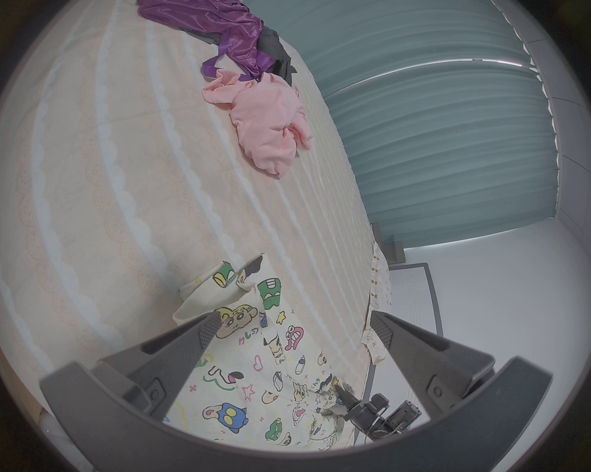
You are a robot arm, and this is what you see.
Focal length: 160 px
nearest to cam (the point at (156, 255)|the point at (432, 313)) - The point at (156, 255).
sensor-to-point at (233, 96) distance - 192 mm.
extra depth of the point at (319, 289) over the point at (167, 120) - 224 mm.
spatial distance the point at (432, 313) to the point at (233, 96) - 1479 mm.
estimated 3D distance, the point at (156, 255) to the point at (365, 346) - 900 mm.
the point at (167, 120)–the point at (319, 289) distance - 402 mm.
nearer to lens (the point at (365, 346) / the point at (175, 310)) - The point at (175, 310).
